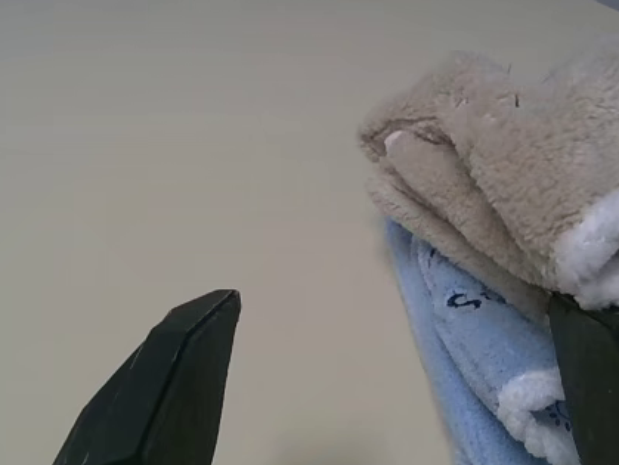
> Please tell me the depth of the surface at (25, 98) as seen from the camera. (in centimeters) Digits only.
48.9
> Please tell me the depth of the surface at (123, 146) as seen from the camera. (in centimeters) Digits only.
38.5
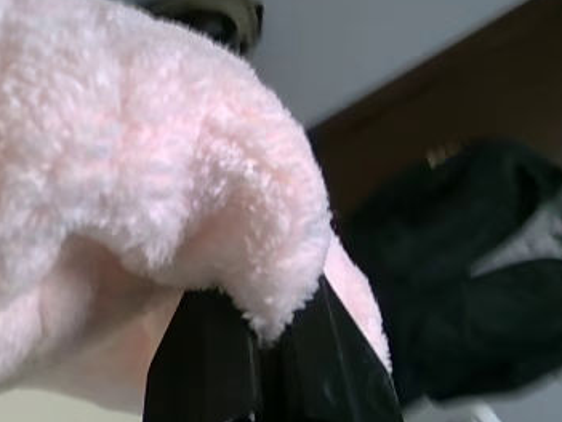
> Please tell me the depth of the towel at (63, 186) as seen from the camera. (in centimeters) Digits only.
7.8
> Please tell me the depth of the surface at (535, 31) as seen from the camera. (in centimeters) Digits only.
143.6
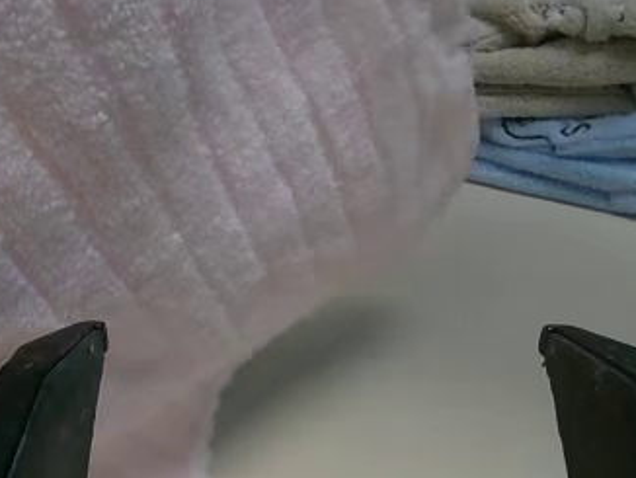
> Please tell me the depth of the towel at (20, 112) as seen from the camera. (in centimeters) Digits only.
14.4
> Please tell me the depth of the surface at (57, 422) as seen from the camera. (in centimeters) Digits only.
8.9
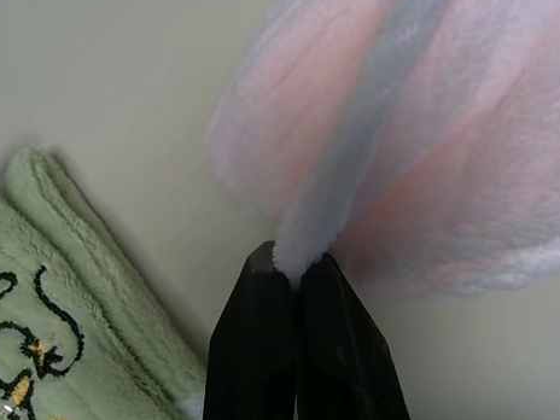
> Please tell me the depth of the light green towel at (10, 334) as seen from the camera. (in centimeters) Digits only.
14.0
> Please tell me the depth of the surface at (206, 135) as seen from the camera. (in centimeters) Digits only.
17.4
